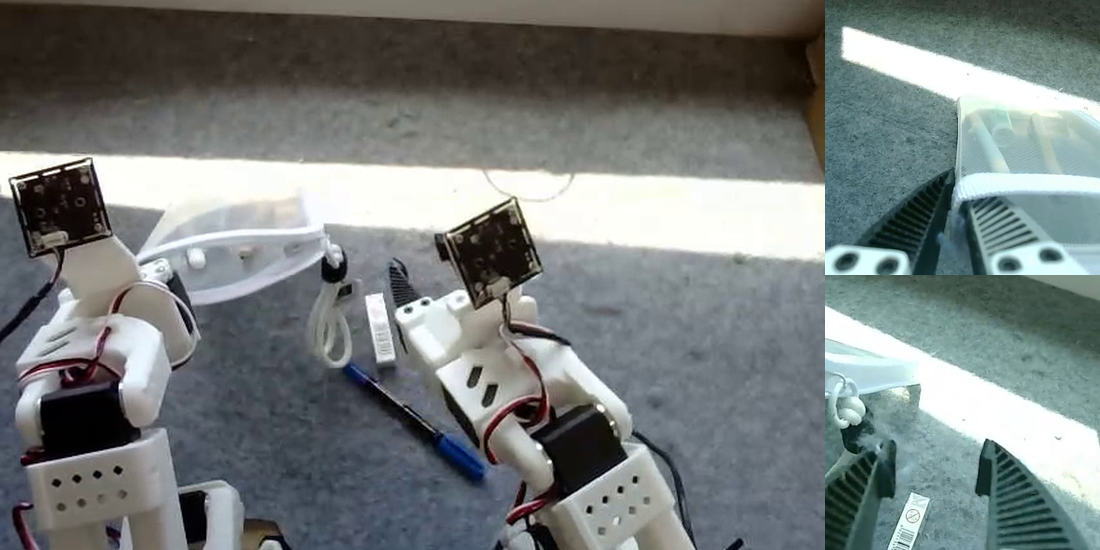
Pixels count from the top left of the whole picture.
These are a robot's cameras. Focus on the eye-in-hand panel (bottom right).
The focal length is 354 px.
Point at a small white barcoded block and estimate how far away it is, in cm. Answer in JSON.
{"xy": [905, 541], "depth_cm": 25.2}
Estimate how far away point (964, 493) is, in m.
0.274
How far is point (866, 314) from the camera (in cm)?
41.2
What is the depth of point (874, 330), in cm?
39.4
